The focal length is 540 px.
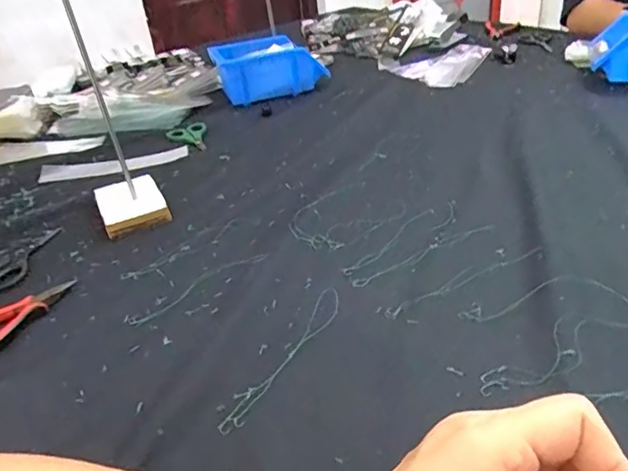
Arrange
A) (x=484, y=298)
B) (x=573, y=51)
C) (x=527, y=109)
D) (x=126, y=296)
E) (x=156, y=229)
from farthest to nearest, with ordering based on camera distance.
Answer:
(x=573, y=51) > (x=527, y=109) > (x=156, y=229) > (x=126, y=296) > (x=484, y=298)

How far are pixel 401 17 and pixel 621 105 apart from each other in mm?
492

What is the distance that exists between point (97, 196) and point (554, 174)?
20.72 inches

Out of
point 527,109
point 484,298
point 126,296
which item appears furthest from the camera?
point 527,109

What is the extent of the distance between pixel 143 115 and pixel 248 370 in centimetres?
60.9

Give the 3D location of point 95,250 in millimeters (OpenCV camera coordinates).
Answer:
(-227, 15, 559)

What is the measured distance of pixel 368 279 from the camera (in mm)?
476

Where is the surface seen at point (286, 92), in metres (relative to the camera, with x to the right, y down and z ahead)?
(-0.046, -0.241, 0.904)

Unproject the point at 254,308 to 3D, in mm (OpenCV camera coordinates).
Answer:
(-50, 62, 454)

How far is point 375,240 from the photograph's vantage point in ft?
1.74

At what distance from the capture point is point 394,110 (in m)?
0.83

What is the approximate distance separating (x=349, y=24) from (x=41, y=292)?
0.94 meters

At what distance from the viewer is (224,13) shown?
2.39 meters

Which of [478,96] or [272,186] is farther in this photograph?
[478,96]

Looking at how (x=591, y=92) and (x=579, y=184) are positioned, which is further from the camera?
(x=591, y=92)

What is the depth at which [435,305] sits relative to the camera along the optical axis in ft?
1.44

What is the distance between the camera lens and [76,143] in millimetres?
842

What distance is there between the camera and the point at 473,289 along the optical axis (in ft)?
1.47

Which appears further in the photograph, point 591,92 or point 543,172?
point 591,92

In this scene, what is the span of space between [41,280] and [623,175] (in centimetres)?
61.1

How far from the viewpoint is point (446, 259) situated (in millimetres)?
486

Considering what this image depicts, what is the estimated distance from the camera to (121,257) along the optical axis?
0.54 metres

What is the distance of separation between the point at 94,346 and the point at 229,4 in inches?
88.66
